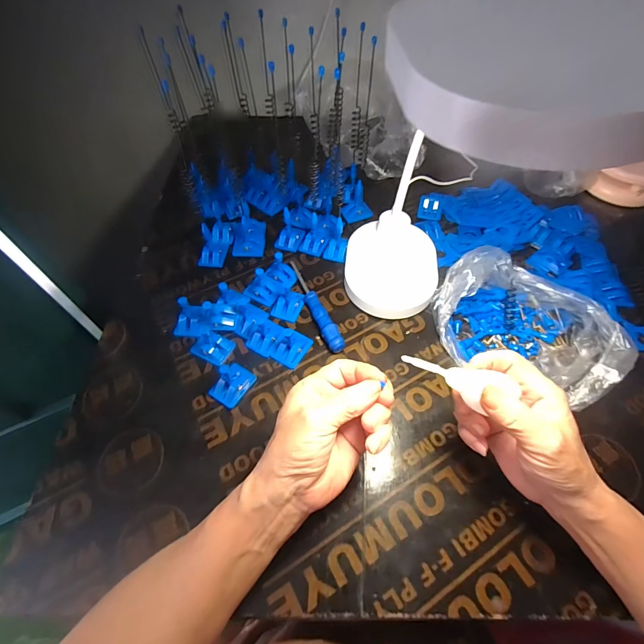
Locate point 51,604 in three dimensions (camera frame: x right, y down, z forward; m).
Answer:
(-0.224, 0.234, 0.297)

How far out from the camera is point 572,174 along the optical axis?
54.7cm

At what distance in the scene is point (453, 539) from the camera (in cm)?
31.7

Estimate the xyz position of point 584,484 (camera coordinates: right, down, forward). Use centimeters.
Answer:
(18.7, 11.6, 25.1)

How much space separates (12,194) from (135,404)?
0.412 meters

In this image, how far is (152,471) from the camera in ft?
1.151

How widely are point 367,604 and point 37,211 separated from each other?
2.329 ft

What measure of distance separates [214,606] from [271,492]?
0.292 ft

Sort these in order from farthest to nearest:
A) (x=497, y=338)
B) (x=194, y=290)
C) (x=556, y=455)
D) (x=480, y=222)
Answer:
1. (x=480, y=222)
2. (x=194, y=290)
3. (x=497, y=338)
4. (x=556, y=455)

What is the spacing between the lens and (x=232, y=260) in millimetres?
505

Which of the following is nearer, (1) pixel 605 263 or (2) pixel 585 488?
(2) pixel 585 488

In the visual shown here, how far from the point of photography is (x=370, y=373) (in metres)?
0.281

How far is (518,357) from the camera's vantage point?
0.925ft

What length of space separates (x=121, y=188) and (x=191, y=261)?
19.02 inches

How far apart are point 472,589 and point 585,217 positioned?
532mm

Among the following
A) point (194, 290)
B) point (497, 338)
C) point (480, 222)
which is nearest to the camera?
point (497, 338)

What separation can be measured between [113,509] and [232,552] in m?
0.154

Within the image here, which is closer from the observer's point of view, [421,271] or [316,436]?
[316,436]

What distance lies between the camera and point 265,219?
0.549 metres

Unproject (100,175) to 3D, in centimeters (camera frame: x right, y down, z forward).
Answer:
(-48.2, -32.0, 76.2)

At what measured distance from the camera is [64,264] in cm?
63.1

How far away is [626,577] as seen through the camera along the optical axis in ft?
0.862

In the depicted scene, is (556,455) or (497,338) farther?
(497,338)
